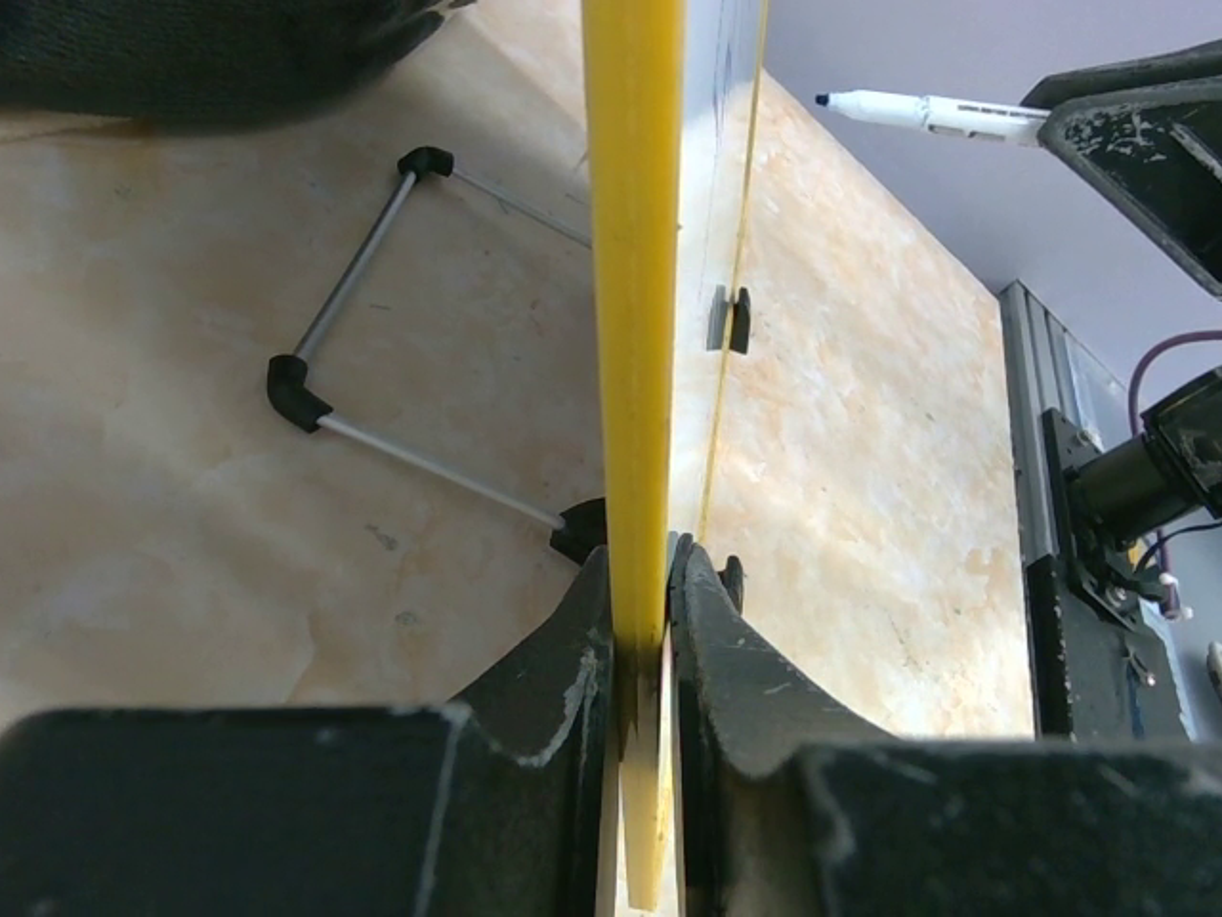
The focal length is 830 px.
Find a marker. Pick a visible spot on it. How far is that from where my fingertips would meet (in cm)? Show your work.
Where the fingertips would meet: pixel (644, 566), depth: about 14.9 cm
Marker: pixel (928, 115), depth: about 23.8 cm
Forward = object depth - fingertip depth = 23.8 - 14.9 = 8.9 cm
Right of the fingertips: about 8.3 cm
Down from the fingertips: about -11.9 cm
Total distance = sqrt(forward^2 + right^2 + down^2) = sqrt(8.9^2 + 8.3^2 + (-11.9)^2) = 17.0 cm
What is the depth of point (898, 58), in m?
0.731
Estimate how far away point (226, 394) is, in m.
0.239
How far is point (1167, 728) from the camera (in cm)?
48.2
